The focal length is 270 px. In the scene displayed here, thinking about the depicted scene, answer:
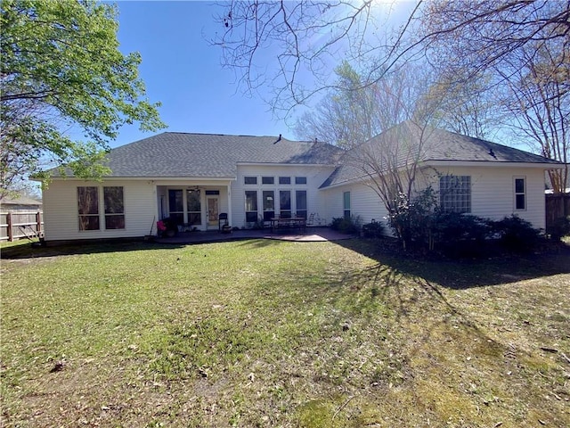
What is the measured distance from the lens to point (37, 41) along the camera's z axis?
6672 mm

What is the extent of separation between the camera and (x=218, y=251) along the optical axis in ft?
32.2

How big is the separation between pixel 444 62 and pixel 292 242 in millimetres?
7871

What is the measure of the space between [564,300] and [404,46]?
512 cm

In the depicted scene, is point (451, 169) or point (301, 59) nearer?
point (301, 59)

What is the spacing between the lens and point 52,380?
2.68 m

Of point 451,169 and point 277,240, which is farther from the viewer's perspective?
point 277,240

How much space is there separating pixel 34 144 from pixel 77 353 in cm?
842

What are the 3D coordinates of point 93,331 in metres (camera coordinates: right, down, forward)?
(-2.60, 1.58, 3.67)

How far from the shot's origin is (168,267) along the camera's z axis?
7.31m

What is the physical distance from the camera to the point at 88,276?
6535mm

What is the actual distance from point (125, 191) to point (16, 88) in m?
6.26

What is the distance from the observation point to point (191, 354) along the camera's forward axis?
3.10m

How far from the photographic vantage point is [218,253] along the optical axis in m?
9.26

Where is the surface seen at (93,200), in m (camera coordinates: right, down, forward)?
(-9.13, -0.66, 12.89)

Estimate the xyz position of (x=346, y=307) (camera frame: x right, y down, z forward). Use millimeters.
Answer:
(1006, 1513, 4406)

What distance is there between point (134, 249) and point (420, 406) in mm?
11108

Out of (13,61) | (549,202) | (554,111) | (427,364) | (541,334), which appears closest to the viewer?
(427,364)

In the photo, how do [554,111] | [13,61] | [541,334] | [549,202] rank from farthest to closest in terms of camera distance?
1. [549,202]
2. [554,111]
3. [13,61]
4. [541,334]

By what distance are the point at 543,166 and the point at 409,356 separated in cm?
1223

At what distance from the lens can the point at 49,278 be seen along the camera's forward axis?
645 cm

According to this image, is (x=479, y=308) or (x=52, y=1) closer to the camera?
(x=479, y=308)

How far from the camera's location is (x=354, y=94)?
8680mm
